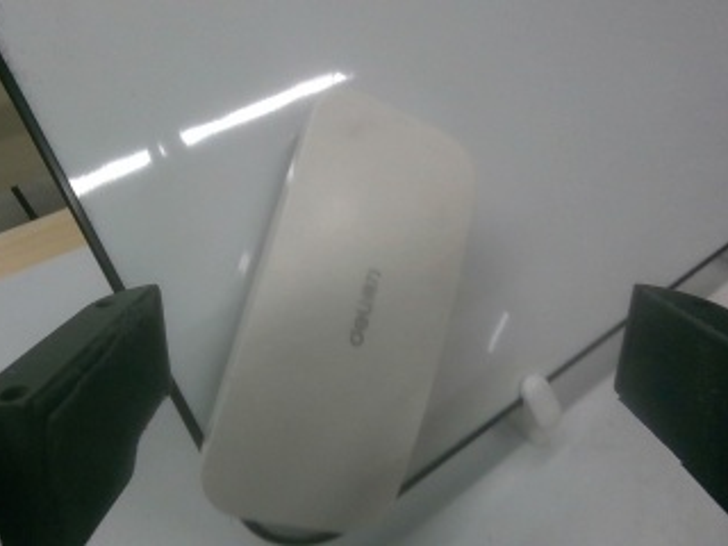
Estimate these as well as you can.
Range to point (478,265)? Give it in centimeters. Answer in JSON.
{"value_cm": 19.2}
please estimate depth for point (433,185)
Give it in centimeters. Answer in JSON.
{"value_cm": 17.1}
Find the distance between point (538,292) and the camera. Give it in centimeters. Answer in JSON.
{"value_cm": 20.4}
